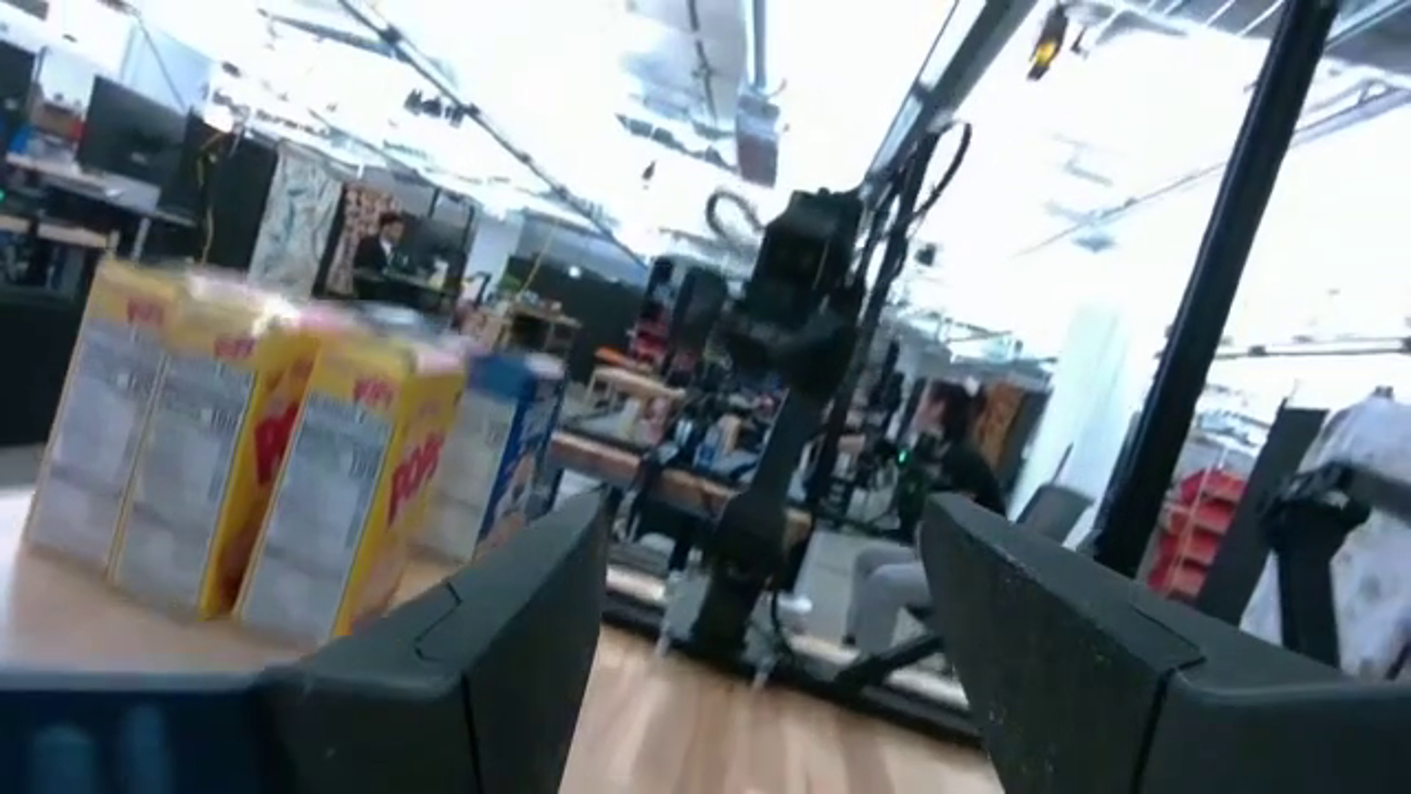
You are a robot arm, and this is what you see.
1. Along its longest axis, how long is the frontmost orange box located at (345, 519)?
125 millimetres
2. Give the 3D distance separating the frontmost orange box located at (345, 519) and the yellow cereal box located at (243, 349).
76 millimetres
